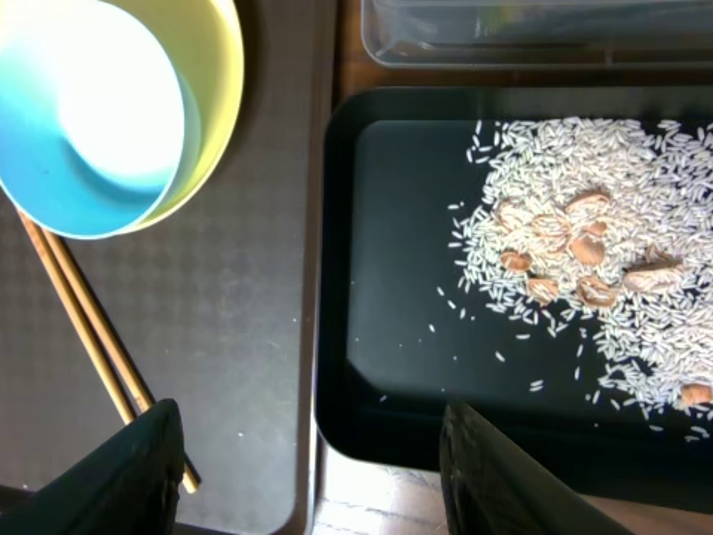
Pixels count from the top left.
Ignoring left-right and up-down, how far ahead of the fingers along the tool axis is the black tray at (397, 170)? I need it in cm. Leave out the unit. 18.7
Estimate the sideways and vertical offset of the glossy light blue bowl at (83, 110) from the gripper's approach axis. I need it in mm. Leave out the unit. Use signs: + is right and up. [-139, 35]
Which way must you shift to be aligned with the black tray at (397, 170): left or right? right
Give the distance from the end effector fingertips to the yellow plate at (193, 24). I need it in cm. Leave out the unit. 25.2
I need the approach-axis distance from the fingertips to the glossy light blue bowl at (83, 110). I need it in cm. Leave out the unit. 23.8
